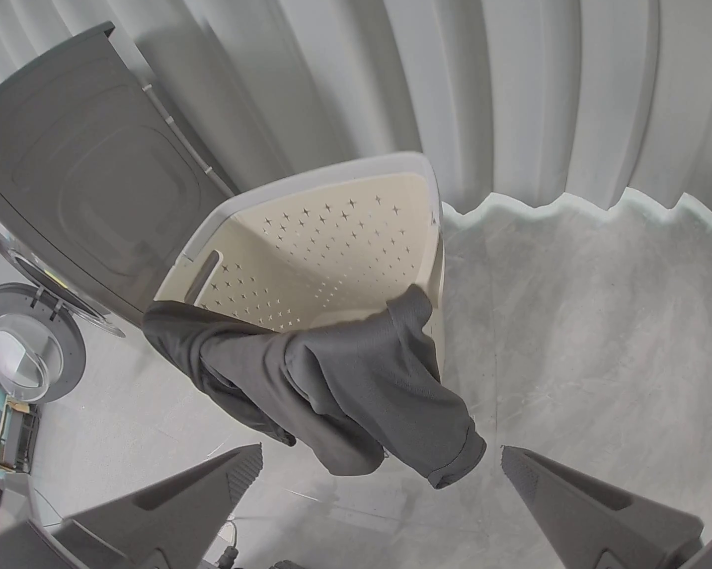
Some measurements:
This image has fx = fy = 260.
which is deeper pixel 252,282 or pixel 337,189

pixel 252,282

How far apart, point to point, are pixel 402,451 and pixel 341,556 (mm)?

342

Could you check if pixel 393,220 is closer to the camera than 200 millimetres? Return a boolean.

false

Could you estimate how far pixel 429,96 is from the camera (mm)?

504

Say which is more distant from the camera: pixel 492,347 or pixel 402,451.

pixel 492,347

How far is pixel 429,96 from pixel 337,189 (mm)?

367

